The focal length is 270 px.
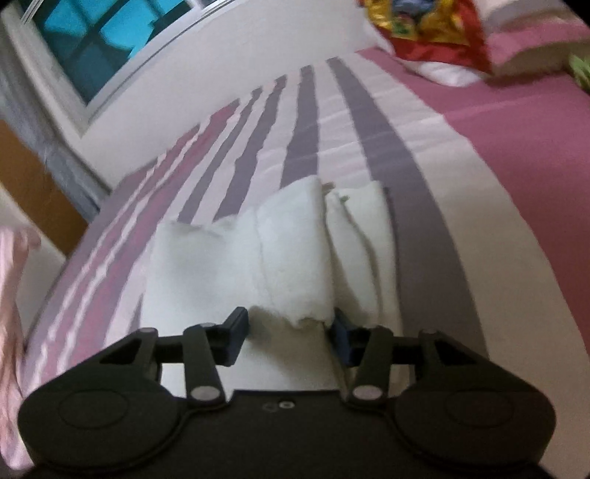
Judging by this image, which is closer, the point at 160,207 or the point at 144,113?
the point at 160,207

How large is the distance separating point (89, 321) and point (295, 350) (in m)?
0.425

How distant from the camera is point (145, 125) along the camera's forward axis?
3.463 ft

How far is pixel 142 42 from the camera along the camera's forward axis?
0.826 m

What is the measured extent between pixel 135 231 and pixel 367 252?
0.513 m

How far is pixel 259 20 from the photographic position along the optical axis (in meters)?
0.749

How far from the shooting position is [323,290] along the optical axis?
0.140 meters

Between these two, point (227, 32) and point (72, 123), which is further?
point (72, 123)

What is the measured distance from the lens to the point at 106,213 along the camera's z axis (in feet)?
2.957

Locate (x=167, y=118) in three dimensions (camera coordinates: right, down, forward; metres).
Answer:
(-0.544, -0.588, 1.042)

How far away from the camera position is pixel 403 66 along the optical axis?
1.488ft

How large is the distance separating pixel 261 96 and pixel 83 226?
1468mm

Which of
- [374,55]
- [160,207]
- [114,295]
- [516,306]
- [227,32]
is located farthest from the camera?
[227,32]

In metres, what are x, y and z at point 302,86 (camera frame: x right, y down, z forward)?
(0.035, -0.455, 0.663)

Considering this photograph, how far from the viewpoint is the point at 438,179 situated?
0.685 ft

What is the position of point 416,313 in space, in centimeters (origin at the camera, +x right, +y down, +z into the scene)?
(7.6, 3.8, 15.0)

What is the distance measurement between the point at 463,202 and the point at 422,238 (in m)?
0.050

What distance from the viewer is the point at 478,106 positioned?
250 mm

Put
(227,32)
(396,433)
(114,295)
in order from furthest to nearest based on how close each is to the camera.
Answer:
(227,32), (114,295), (396,433)

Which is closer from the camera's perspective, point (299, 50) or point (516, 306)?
point (516, 306)

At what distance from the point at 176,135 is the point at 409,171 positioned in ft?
3.807

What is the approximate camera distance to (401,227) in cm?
19.8

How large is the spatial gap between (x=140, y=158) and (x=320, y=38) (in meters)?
0.998
